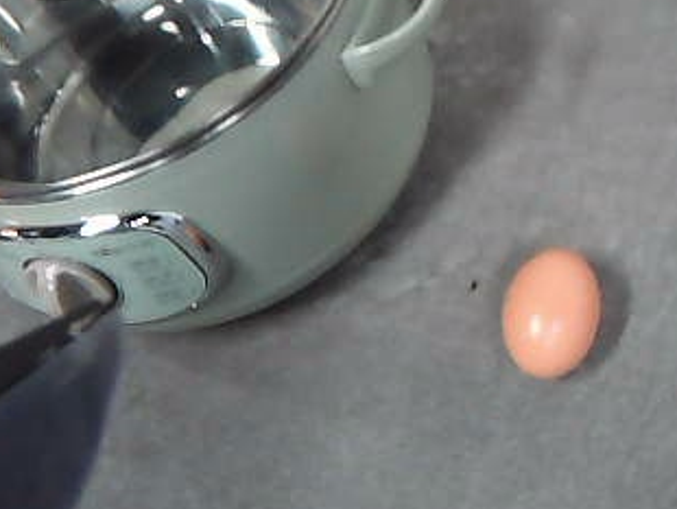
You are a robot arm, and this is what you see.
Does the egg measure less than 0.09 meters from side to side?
Yep
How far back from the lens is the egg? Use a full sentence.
Seen from the camera, the egg lies at a depth of 0.423 meters.
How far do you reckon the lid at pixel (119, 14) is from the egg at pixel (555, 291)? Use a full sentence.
The vector from the lid at pixel (119, 14) to the egg at pixel (555, 291) has a length of 0.284 meters.
